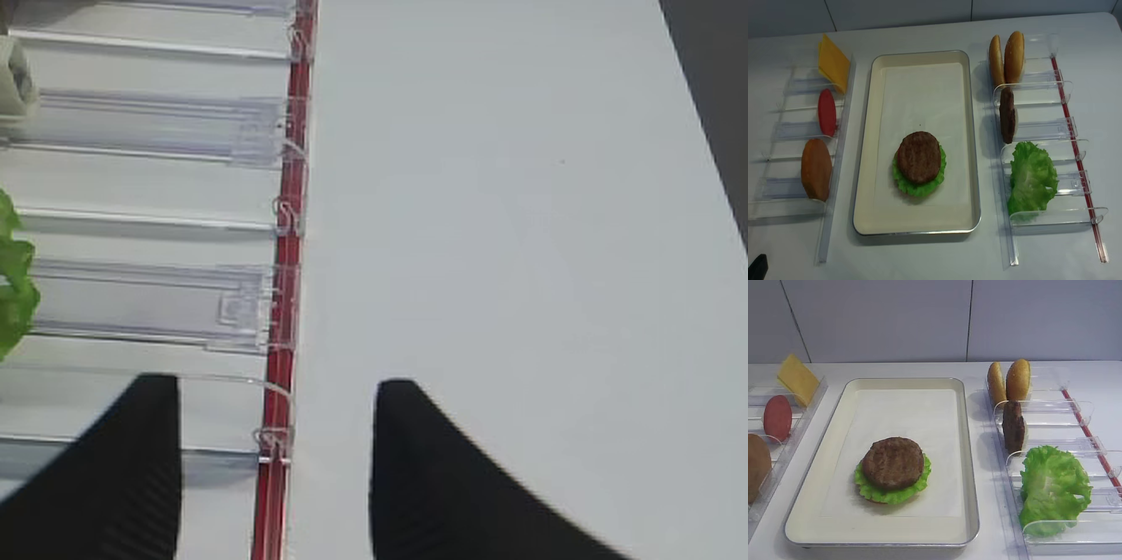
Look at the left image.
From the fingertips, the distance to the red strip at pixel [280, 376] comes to 7.7 inches.
